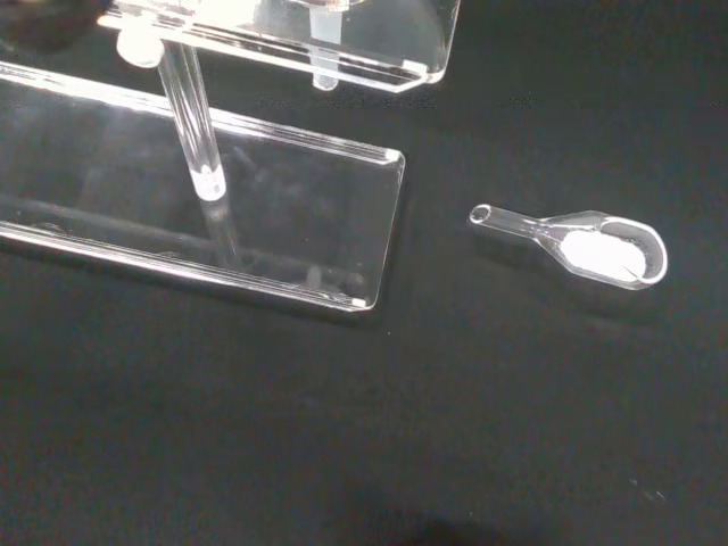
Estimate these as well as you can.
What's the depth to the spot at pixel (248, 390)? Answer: 34.3 centimetres
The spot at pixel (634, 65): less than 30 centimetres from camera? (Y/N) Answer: N
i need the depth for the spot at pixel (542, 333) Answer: 36.7 centimetres
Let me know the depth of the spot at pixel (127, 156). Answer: 37.9 centimetres
